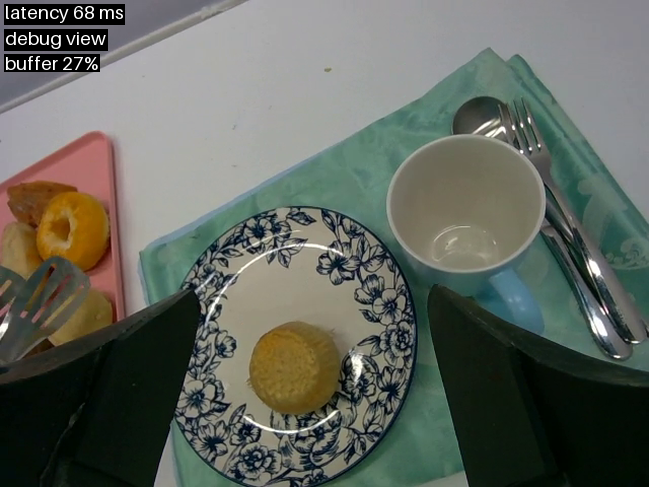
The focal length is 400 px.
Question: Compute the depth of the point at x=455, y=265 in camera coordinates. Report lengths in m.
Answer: 0.299

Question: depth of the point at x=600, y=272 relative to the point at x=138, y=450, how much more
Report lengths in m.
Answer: 0.161

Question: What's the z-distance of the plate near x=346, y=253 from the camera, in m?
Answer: 0.325

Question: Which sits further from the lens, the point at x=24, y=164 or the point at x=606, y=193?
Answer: point at x=24, y=164

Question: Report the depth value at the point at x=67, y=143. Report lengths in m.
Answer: 0.533

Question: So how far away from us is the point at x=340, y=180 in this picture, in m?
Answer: 0.358

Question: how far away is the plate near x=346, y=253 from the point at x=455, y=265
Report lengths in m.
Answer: 0.085

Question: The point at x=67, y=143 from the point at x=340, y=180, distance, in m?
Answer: 0.408

